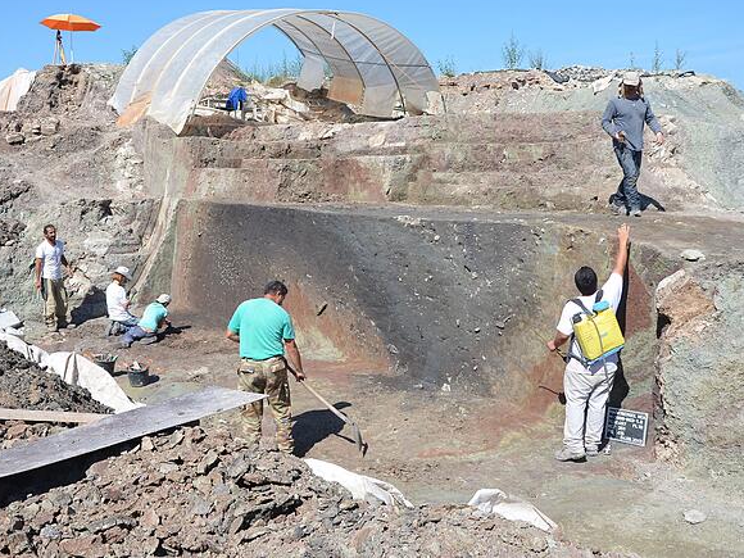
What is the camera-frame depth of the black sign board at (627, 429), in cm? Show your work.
Edge pixels: (605, 423), (648, 430)
Real span across the line of sight ≈ 30.0 cm
Apparent span = sqrt((648 - 605)^2 + (430 - 423)^2) = 44 px
Focal length ≈ 790 px
Depth = focal length * real span / apparent span = 790 * 30.0 / 44 = 538.6 cm
